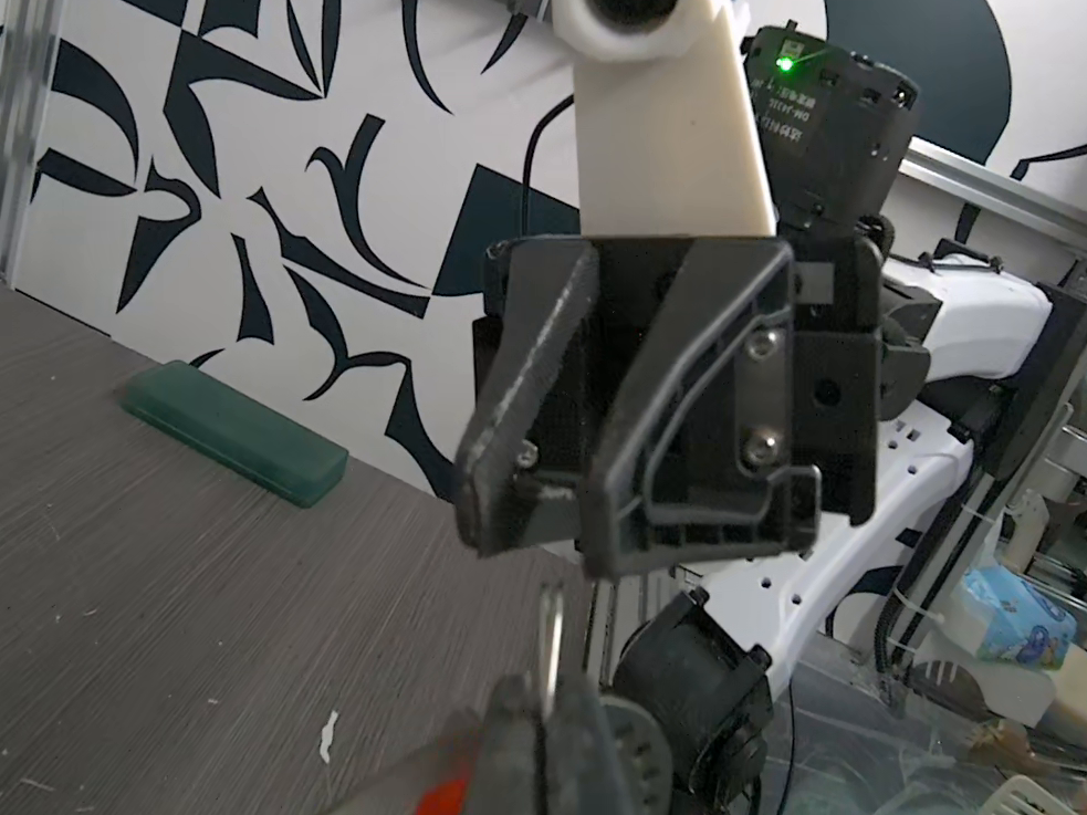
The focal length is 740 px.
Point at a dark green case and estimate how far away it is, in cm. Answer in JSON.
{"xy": [233, 431], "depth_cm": 64.6}
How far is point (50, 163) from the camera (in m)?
0.796
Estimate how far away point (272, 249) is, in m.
0.777
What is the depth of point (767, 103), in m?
0.239
